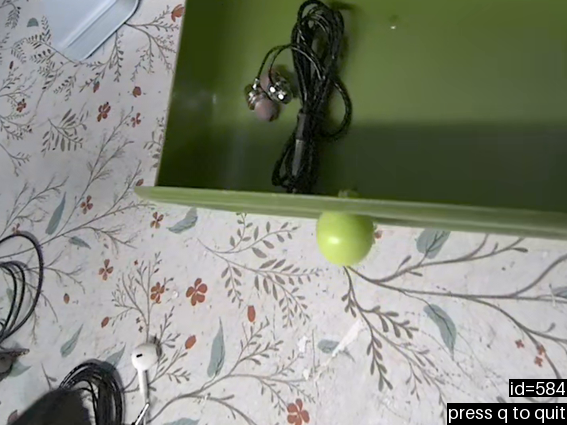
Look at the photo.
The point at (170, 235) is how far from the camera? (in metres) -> 0.417
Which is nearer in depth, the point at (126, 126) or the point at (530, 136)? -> point at (530, 136)
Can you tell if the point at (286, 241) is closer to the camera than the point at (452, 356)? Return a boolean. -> false
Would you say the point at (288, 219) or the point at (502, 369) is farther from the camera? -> point at (288, 219)
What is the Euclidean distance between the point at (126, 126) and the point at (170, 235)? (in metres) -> 0.115
